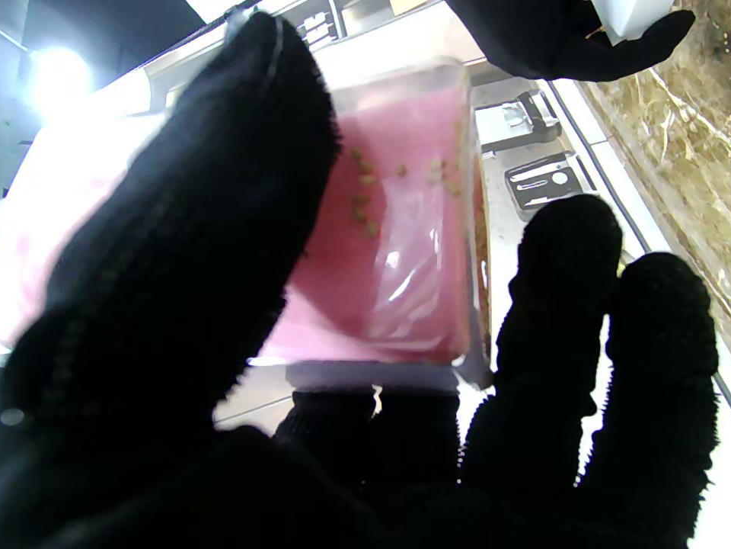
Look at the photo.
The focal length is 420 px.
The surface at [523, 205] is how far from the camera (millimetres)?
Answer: Looks like 566 millimetres.
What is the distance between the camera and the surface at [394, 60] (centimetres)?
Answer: 82.5 centimetres or so.
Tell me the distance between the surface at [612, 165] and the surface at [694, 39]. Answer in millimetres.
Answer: roughly 281 millimetres
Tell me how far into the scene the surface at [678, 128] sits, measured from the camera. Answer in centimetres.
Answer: It's roughly 34.3 centimetres from the lens.
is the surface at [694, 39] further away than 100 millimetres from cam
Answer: Yes.
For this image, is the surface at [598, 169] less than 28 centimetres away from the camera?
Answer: No.
